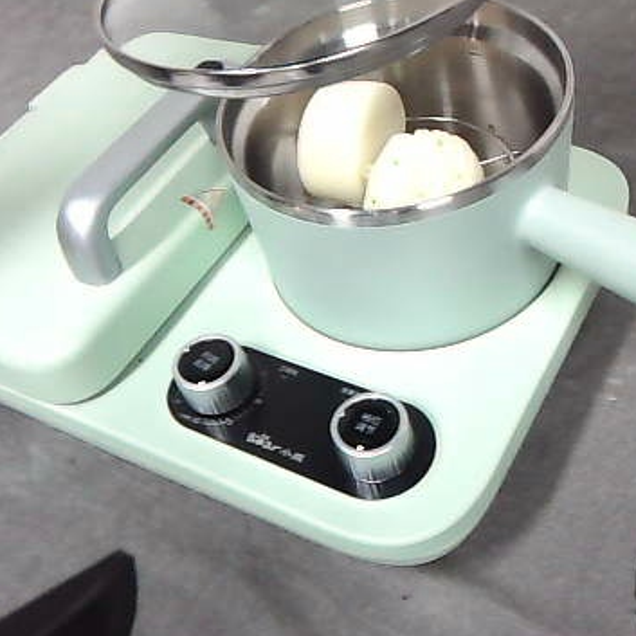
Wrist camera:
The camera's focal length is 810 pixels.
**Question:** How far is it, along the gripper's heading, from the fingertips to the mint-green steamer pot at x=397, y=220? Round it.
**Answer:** about 8 in

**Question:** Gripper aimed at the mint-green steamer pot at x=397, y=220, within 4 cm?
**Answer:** yes

